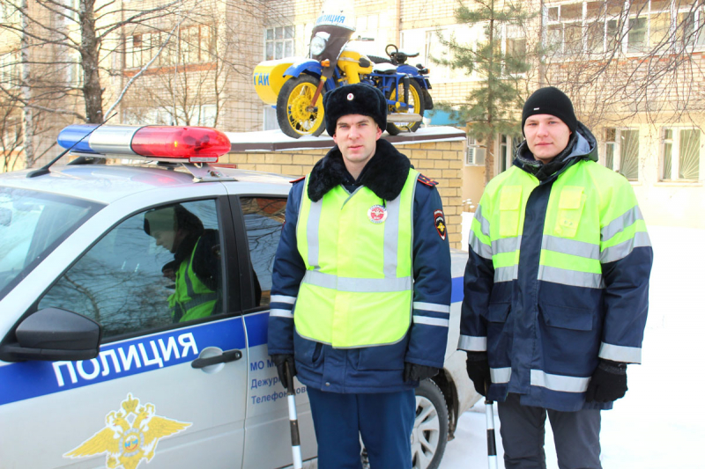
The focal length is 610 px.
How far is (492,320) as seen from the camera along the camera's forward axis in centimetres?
245

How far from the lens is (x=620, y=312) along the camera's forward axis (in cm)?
218

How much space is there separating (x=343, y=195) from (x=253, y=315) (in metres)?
0.63

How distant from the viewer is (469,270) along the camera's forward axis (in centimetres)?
254

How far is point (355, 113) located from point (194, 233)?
820mm

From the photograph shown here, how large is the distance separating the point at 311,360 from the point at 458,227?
19.6 ft

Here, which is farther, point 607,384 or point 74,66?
point 74,66

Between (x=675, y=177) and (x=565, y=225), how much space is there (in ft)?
61.9

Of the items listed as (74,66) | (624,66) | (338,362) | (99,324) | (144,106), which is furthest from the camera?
(144,106)

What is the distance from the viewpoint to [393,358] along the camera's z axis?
2.35m

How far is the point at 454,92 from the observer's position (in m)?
21.7

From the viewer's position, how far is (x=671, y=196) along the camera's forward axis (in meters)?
18.5

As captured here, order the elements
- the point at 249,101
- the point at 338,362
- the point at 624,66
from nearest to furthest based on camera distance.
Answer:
the point at 338,362
the point at 624,66
the point at 249,101

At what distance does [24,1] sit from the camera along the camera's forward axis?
7.45 m

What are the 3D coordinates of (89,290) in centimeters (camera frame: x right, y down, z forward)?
(-91, 20, 213)

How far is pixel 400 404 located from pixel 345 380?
0.27 m

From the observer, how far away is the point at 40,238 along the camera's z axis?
2.17 meters

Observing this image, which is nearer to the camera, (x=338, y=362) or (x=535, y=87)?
(x=338, y=362)

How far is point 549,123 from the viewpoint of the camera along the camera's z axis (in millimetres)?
2391

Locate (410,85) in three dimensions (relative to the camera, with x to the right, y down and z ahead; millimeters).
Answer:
(893, -2304, 9492)

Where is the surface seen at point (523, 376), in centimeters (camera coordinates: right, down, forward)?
(65, 54, 234)

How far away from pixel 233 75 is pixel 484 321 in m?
20.3

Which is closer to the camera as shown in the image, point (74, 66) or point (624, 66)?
point (624, 66)
